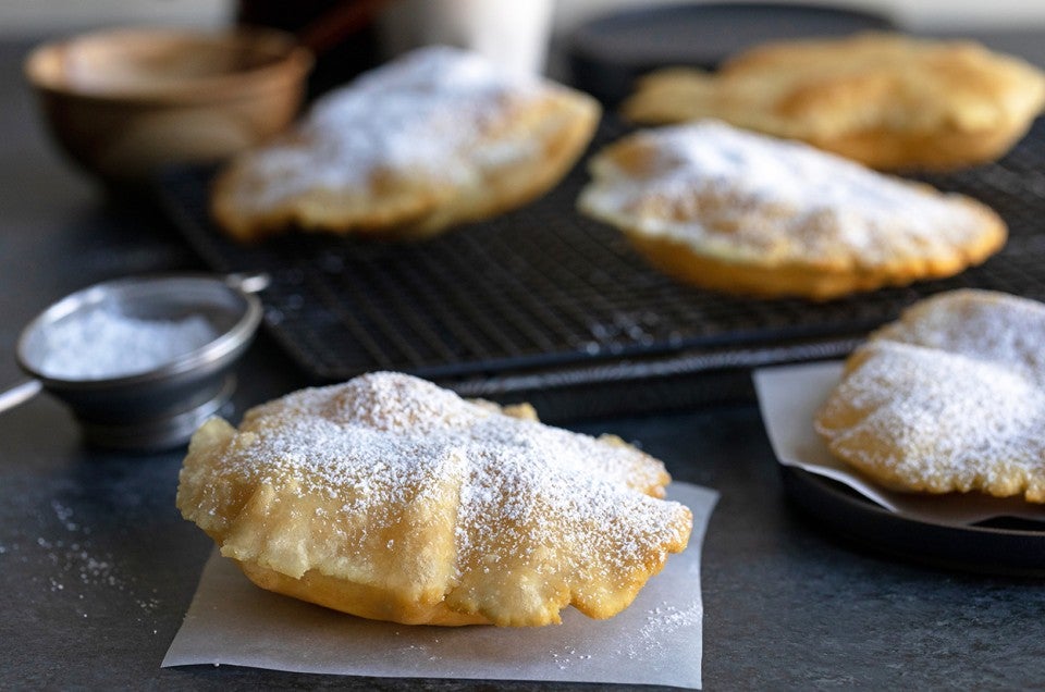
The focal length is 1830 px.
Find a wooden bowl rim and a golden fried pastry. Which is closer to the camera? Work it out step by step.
Wooden bowl rim: at (179, 88), depth ≈ 84.8 cm
Golden fried pastry: at (430, 504), depth ≈ 51.4 cm
Compare the depths: 51.4 < 84.8
Answer: golden fried pastry
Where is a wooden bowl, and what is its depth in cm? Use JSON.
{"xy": [167, 96], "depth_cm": 79.4}
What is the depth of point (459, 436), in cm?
54.0
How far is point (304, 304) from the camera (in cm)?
69.0
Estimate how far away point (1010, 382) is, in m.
0.561
